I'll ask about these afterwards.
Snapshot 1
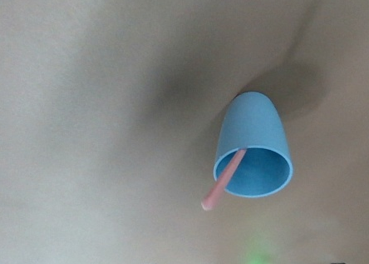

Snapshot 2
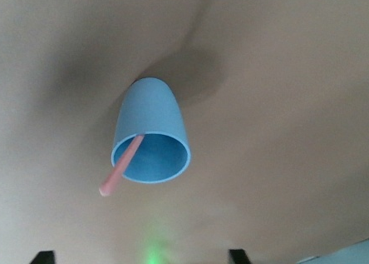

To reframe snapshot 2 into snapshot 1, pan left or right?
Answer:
Left.
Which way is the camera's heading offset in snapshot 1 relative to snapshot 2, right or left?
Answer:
Left.
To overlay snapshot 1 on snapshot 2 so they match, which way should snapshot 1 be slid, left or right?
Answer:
Left.
